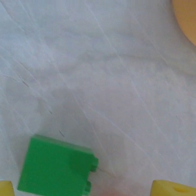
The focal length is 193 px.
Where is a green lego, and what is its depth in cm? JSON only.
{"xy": [56, 169], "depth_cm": 11.0}
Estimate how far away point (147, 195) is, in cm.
13.4
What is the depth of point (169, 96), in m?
0.131
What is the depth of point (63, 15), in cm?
12.0
